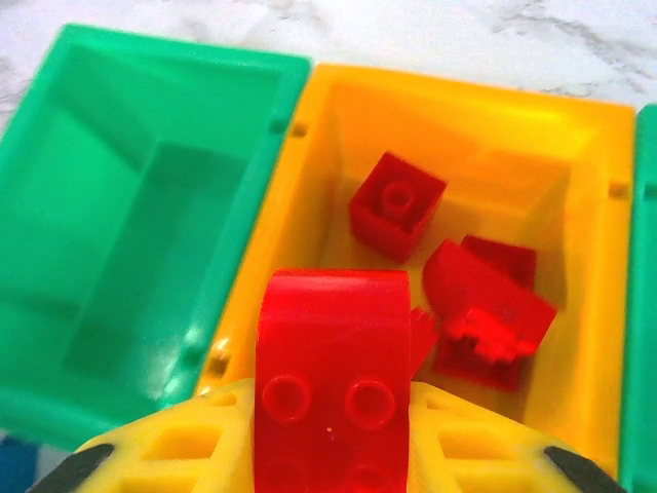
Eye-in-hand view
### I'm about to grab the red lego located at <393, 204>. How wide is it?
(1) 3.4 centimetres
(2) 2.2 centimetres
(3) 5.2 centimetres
1

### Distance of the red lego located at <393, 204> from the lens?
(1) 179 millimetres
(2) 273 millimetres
1

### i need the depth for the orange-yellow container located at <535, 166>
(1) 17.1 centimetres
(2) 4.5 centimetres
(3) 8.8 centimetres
1

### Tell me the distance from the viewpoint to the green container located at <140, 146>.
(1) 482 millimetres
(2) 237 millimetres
2

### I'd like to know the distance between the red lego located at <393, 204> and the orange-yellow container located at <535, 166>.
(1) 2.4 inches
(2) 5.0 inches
1

